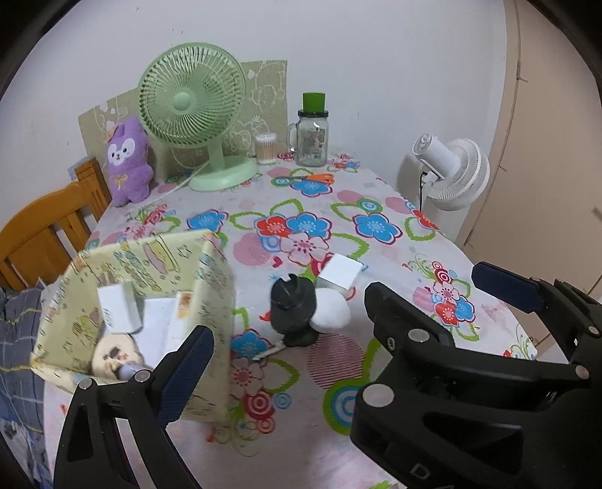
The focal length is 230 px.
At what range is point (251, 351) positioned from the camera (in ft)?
0.724

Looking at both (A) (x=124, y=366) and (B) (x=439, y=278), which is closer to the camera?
(A) (x=124, y=366)

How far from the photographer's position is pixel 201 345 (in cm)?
9.5

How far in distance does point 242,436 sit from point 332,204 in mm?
378

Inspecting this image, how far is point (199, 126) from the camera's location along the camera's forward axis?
1.080 feet

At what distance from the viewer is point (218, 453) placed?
143mm

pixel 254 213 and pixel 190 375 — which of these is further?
pixel 254 213

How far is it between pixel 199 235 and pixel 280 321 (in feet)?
0.384

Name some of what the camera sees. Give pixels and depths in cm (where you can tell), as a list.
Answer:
- white cube (340, 276): 25.9 cm
- white charger (120, 308): 19.5 cm
- green desk fan (192, 101): 28.4 cm
- white ball (331, 312): 22.4 cm
- wooden chair (45, 225)
- purple plush (127, 161): 38.9 cm

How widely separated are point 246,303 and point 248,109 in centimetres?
52.1

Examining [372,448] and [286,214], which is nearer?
[372,448]

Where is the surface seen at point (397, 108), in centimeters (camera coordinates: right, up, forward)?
(31.6, 52.2, 60.5)

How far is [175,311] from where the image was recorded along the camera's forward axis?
8.50 inches

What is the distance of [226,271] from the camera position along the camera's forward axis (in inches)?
9.10

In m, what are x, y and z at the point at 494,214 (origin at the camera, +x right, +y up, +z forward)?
(1.014, 0.257, 0.899)

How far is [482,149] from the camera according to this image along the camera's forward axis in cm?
81.6

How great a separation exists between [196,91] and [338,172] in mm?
363

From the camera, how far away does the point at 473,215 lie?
1039 millimetres
